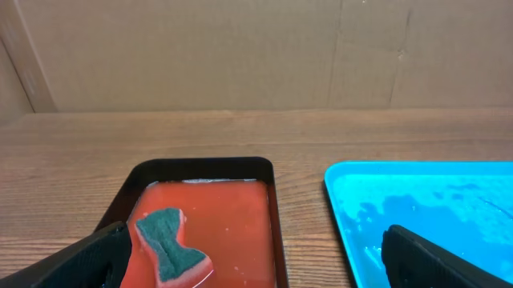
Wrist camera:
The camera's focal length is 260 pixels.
The sponge @ column 182, row 264 - up or down from the gripper axis in the wrist image?
[A] down
[B] up
Answer: [A]
Are the gripper fingertips closer than 10 centimeters to the black tray @ column 161, row 170?
[A] Yes
[B] No
Answer: [B]
how far forward along the gripper's axis is the sponge @ column 182, row 264 relative to the finger tips
[A] 19.2 centimeters
[B] 9.2 centimeters
Answer: [B]
Please report the left/right offset of the sponge @ column 182, row 264 from the gripper.
[A] right: 6.7 centimeters
[B] left: 6.7 centimeters
Answer: [B]
